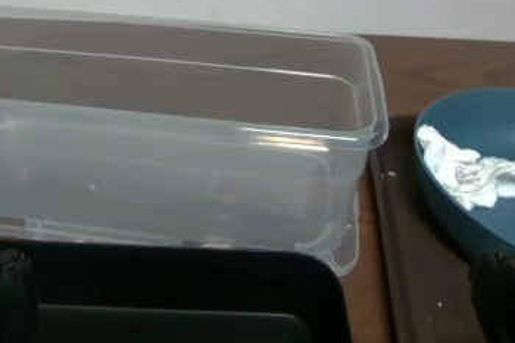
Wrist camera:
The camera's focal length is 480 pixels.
The off-center distance of the blue plate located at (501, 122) from the gripper centerline is 0.209 m to the right.
Getting the TCP in line with the black tray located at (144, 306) takes 0.059 m to the left and 0.146 m down.
The forward offset of the blue plate from the gripper's fingertips along the tool axis is 0.280 m.
Seen from the camera, the black tray lies at a depth of 0.265 m.
